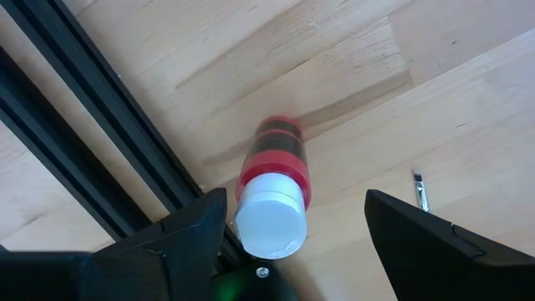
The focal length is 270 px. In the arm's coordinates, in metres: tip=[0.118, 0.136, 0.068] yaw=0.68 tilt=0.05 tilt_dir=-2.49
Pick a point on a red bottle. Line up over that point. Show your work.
Red bottle: at (273, 194)
Spot straight below the gripper: (295, 200)
Offset right in the image ≈ -0.009 m
Offset up in the image ≈ 0.007 m
Image right, in the arm's axes = (cos(yaw), sin(yaw)) = (cos(0.68), sin(0.68)) = (0.778, 0.629)
Image up, in the arm's axes = (-sin(yaw), cos(yaw)) = (-0.629, 0.778)
Move = offset right · image right + offset up · image up = -0.009 · (0.778, 0.629) + 0.007 · (-0.629, 0.778) = (-0.011, 0.000) m
Target = tip + move = (0.118, 0.136) + (-0.011, 0.000) = (0.107, 0.136) m
Distance to move = √((-0.011)² + 0.000²) = 0.011 m
Lined up to begin with (within 0.02 m)? 0.011 < 0.02, so yes
